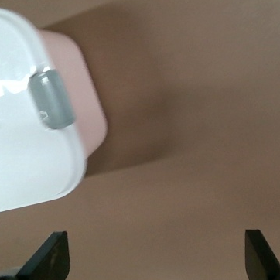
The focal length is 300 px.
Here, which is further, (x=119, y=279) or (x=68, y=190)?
(x=119, y=279)

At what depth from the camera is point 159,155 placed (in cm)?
50.1

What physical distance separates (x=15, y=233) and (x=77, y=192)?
0.186 m

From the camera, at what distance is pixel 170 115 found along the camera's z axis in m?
0.474

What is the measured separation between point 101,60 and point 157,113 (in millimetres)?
121

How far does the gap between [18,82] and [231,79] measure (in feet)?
0.927

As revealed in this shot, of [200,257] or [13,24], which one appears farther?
[200,257]

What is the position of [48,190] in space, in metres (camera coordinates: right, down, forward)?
(-0.113, 0.063, 0.392)

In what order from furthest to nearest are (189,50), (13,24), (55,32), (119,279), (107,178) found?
(119,279)
(107,178)
(55,32)
(189,50)
(13,24)

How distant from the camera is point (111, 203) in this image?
0.561m

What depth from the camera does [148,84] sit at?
469 millimetres

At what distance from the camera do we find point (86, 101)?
44.5 centimetres

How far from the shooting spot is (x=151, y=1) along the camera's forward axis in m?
0.428

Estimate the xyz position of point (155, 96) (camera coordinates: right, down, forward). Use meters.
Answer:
(0.026, -0.069, 0.471)

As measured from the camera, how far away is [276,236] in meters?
0.482

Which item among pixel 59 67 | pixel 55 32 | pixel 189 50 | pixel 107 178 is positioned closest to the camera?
pixel 59 67

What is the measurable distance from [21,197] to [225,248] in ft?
1.118

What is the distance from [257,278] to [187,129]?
0.359m

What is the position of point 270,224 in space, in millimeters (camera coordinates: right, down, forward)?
(216, 141, 479)

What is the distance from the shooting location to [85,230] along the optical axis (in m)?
0.597

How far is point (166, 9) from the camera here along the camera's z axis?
42.5cm

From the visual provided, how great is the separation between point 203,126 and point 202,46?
0.398 ft

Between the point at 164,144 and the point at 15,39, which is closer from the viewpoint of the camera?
the point at 15,39
